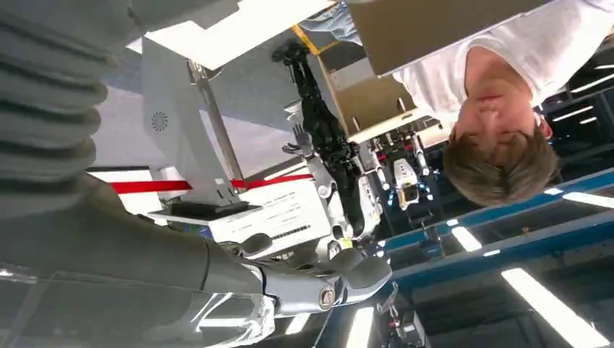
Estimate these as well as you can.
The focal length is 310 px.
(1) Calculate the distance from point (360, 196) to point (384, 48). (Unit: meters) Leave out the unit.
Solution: 1.78
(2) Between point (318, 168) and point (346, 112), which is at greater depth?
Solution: point (346, 112)
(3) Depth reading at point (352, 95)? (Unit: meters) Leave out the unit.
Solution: 2.69
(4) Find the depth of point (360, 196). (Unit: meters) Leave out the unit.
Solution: 2.04
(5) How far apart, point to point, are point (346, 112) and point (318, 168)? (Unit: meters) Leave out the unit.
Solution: 0.87
